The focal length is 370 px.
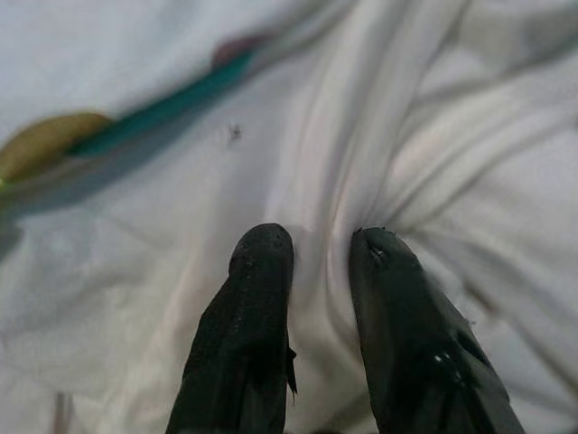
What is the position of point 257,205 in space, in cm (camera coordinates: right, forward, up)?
(-1.0, 10.9, 0.4)

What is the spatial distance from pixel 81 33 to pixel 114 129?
28 mm

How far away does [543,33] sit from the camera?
0.08 meters

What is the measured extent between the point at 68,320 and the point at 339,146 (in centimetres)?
11.1

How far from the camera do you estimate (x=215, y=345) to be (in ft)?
0.20

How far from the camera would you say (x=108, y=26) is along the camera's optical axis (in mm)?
94

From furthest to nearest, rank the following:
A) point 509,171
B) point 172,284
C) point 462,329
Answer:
point 172,284 > point 509,171 > point 462,329

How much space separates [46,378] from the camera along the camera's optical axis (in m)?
0.14

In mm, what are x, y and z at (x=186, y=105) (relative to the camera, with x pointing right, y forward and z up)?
(-29, 100, 31)

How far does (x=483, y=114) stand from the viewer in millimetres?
90

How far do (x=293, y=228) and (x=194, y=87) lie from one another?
4.6 centimetres

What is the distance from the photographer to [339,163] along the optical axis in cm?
9.9

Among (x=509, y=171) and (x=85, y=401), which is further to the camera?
(x=85, y=401)

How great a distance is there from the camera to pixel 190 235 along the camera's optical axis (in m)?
0.12

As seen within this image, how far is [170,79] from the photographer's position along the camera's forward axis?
9.2cm

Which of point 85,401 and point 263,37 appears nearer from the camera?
point 263,37

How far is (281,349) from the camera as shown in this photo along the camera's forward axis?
0.208 feet

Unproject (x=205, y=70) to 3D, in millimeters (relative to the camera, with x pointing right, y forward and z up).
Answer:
(-22, 93, 38)

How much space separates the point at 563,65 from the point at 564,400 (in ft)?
0.27

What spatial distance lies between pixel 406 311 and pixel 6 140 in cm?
10.3

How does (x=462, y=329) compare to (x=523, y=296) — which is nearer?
(x=462, y=329)

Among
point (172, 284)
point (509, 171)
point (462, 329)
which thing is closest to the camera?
point (462, 329)

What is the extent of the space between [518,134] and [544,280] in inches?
1.43
